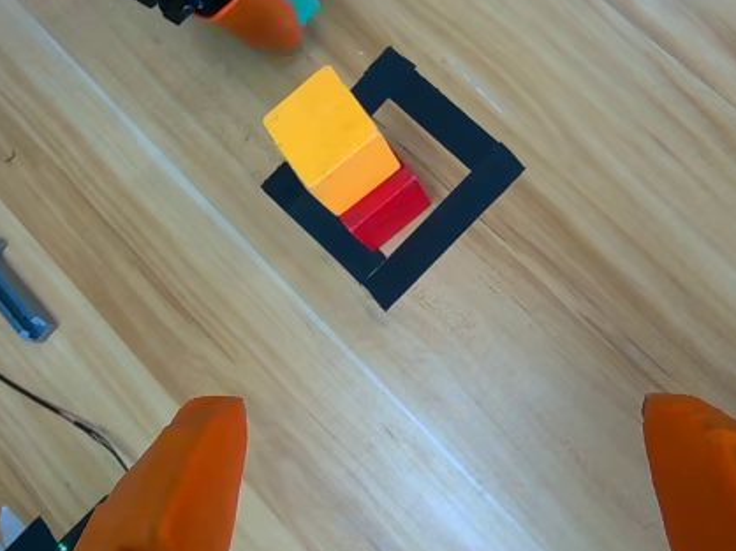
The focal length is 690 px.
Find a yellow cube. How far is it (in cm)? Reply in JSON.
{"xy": [326, 136], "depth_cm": 28.7}
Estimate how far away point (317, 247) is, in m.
0.372
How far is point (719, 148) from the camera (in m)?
0.331
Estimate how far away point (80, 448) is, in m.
0.396
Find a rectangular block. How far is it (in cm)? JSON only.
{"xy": [397, 203], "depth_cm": 33.1}
